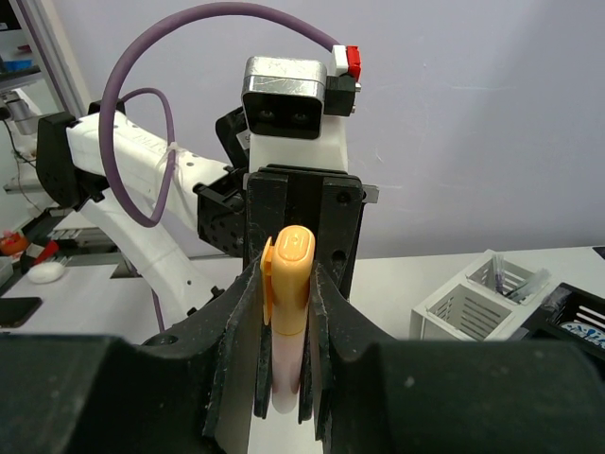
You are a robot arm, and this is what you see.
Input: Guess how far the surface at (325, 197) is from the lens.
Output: Maybe 20.0 centimeters.
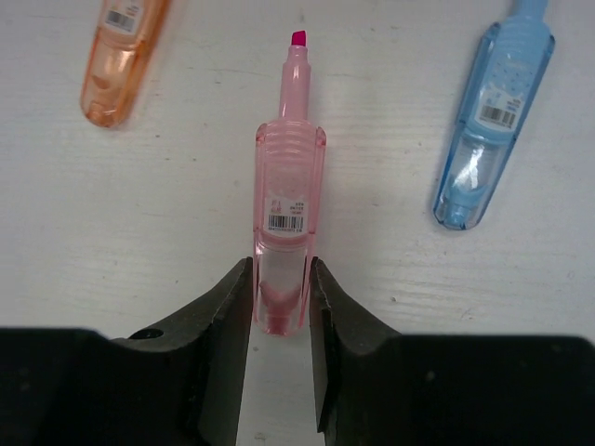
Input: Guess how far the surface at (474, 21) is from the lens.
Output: Maybe 15.3 centimeters.
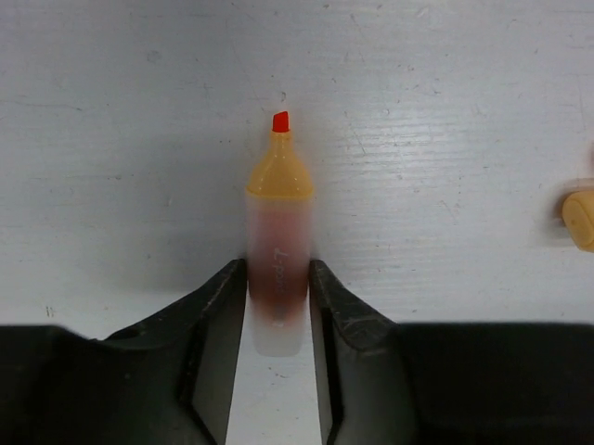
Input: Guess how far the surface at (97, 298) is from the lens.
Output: Maybe 15.7 centimeters.
